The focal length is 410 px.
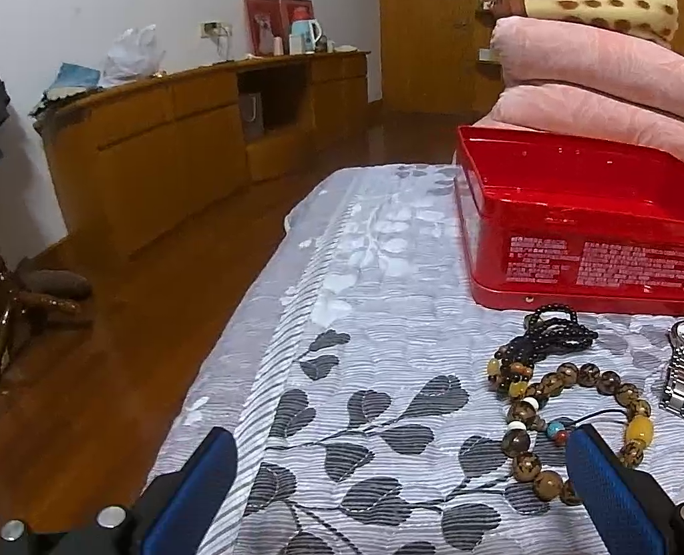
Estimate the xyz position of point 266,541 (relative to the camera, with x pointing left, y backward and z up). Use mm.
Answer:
(30, -123, -92)

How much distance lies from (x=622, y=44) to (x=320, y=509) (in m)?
1.118

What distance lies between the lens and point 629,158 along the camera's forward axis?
0.354m

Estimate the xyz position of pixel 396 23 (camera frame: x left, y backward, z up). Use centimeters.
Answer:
(-44.1, -348.4, 253.9)

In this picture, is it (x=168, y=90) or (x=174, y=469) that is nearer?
(x=174, y=469)

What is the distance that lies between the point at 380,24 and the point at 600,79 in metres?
3.486

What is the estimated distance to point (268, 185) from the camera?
196.9 cm

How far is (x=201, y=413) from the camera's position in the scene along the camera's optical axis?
0.180 m

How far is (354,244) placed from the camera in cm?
31.5

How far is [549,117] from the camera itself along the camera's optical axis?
0.881 m

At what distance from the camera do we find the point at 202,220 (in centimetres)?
170.8

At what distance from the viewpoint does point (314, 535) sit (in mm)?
123

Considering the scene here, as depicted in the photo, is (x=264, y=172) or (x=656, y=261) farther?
(x=264, y=172)

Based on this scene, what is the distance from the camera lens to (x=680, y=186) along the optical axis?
311 millimetres

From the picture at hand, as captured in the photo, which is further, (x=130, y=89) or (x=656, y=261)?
(x=130, y=89)

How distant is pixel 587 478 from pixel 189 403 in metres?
0.177

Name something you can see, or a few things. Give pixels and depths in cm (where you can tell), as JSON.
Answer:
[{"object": "red box", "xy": [614, 230], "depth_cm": 18.8}, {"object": "brown bead bracelet", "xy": [569, 374]}, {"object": "wooden sideboard", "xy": [167, 143], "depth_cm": 143.5}, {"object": "table", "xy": [334, 324], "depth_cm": 23.0}, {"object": "black bead string", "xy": [558, 335]}]

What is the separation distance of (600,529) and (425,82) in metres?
4.148
